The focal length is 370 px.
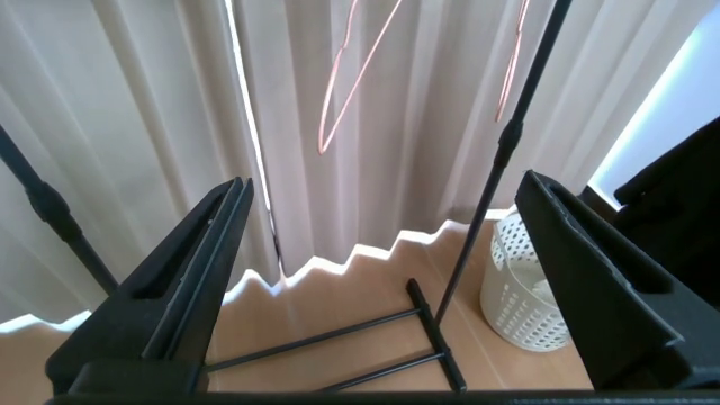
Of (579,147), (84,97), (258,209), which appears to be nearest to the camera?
(84,97)

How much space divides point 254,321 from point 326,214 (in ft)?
1.457

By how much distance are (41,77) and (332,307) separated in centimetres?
100.6

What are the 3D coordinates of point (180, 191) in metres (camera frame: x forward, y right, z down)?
(0.961, -0.462, -0.025)

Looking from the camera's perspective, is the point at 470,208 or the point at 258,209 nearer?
the point at 258,209

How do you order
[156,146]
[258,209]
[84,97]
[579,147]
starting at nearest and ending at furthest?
[84,97]
[156,146]
[258,209]
[579,147]

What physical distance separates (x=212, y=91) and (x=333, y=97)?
0.288 meters

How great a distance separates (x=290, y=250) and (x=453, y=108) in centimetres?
71.0

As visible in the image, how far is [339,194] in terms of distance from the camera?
1.168 m

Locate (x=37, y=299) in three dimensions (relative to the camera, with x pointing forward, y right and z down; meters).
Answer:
(1.147, -1.008, 0.313)

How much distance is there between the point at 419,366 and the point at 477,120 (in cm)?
81.0

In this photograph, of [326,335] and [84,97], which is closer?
[84,97]

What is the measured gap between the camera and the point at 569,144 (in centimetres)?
141.6

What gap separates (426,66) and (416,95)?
7.9 centimetres

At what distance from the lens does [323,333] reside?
1230mm

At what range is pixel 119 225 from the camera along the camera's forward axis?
0.989 meters

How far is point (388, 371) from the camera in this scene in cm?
113.7

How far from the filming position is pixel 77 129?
778 mm

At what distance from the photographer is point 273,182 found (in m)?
1.022

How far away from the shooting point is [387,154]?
1.137 metres

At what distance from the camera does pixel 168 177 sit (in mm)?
933

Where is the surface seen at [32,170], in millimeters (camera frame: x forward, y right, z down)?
(461, -411, -39)

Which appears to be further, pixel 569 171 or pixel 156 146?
pixel 569 171
